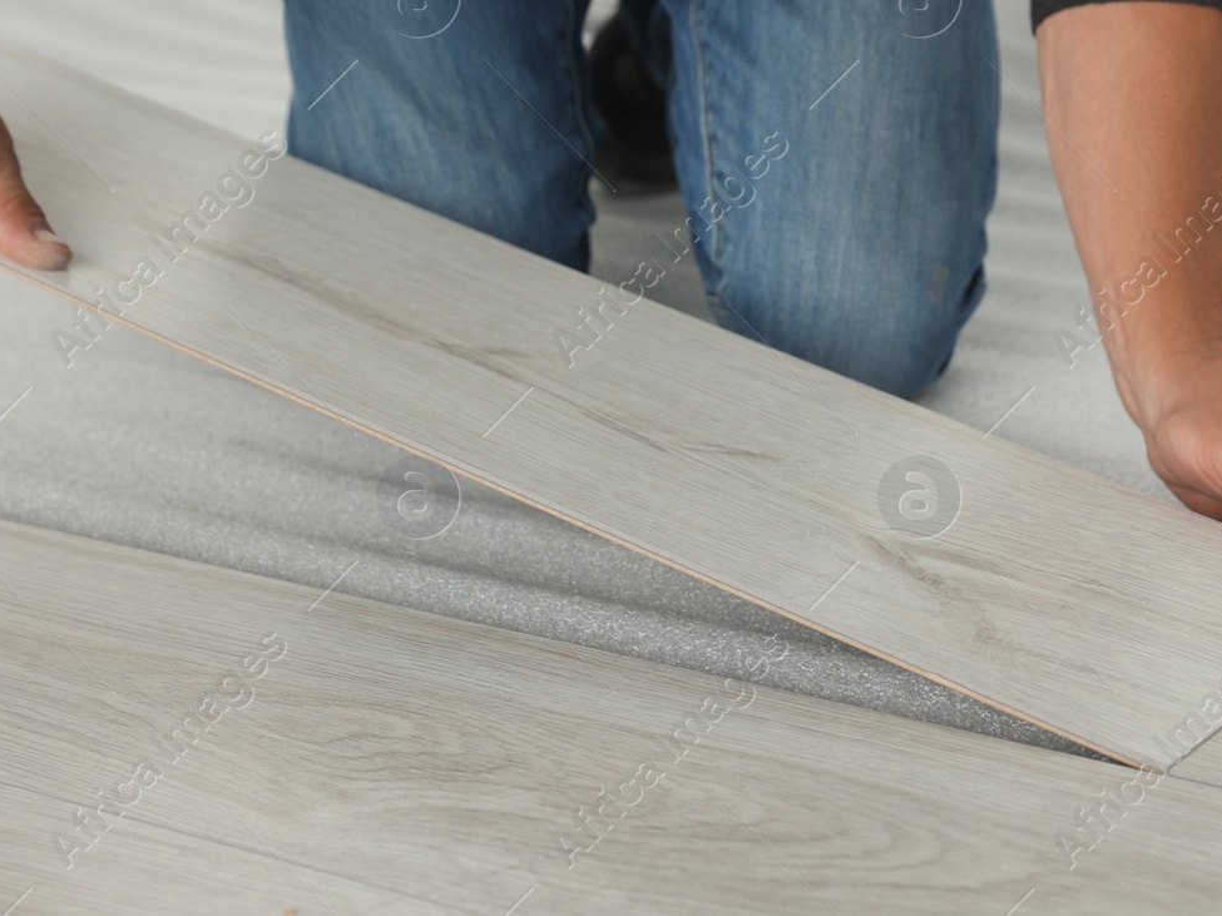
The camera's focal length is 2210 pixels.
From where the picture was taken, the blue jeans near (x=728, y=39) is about 115 cm away.
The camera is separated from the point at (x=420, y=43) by 115 cm.
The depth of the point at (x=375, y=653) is 91 cm.
